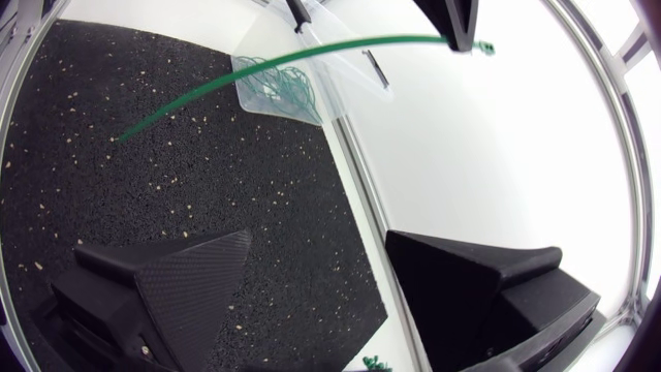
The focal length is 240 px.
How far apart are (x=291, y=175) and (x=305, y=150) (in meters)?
0.079

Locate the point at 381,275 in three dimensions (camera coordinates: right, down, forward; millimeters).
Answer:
(149, 247, 524)

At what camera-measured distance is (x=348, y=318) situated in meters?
0.358

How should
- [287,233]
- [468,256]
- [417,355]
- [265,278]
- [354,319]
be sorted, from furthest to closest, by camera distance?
[417,355], [354,319], [287,233], [265,278], [468,256]

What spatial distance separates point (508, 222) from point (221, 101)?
633mm

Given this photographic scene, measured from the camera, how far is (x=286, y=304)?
0.924 feet

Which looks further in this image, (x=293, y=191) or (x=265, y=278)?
(x=293, y=191)

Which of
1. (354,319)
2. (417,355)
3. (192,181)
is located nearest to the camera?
(192,181)

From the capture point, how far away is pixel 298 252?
34.1 centimetres

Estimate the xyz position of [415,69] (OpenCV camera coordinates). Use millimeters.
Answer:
(246, -271, 531)

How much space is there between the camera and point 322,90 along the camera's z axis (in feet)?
1.261

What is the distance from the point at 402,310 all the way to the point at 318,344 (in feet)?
1.083

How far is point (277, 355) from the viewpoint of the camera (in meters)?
0.231

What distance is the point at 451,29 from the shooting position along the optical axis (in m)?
0.091

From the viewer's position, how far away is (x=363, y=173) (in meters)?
0.583

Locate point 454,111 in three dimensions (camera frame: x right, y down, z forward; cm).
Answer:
(32.0, -15.1, 48.0)

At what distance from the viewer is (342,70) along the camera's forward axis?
299mm

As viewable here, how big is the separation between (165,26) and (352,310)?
61.4 cm

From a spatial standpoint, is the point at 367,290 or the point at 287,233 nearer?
the point at 287,233

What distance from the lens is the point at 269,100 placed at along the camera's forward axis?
14.65 inches

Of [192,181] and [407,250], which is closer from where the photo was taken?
[407,250]

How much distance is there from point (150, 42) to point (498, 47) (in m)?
0.725

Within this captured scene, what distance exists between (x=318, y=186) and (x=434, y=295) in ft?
1.259
